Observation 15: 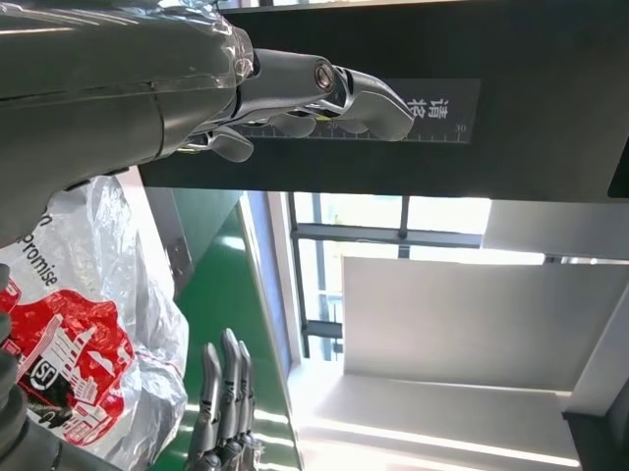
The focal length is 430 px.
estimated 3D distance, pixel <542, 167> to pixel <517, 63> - 63 mm
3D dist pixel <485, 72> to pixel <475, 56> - 11 mm
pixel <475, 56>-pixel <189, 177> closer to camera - pixel <475, 56>
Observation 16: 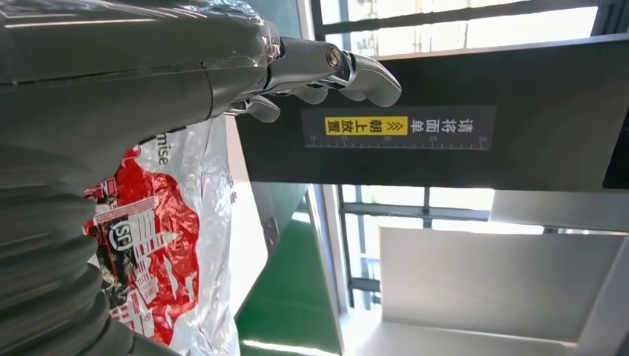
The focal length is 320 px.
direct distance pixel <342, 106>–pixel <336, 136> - 29 mm
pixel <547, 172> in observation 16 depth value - 251 mm
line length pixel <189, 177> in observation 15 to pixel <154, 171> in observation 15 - 29 mm
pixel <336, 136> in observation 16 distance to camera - 290 mm
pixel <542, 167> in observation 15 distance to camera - 251 mm
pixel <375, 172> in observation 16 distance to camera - 297 mm
